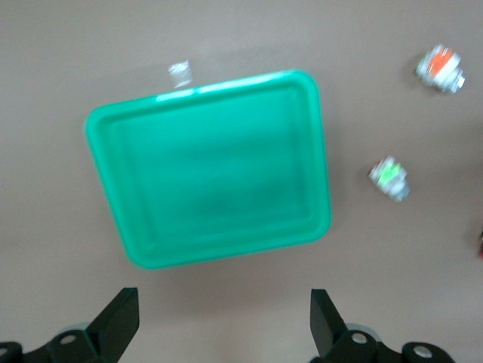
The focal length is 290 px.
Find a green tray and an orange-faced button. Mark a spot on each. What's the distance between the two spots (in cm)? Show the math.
Green tray: at (207, 170), depth ≈ 46.5 cm
Orange-faced button: at (439, 68), depth ≈ 41.0 cm
Gap in the image plane ≈ 36.3 cm
Depth gap = 46.5 − 41.0 = 5.5 cm
Total distance = √(gap in the image plane² + depth gap²) = √(36.3² + 5.5²) = 36.7 cm
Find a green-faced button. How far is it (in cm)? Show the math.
Position in the image: (389, 178)
Edges: (381, 190), (403, 167)
Size in the image = √((403 − 381)² + (190 − 167)²) = 32 px
Real size ≈ 5.0 cm
Distance from the camera = focal length × real size / size in the image = 290 × 5.0 / 32 = 45.3 cm
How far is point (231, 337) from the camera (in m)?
0.579
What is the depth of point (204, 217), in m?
0.492
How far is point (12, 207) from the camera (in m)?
0.479
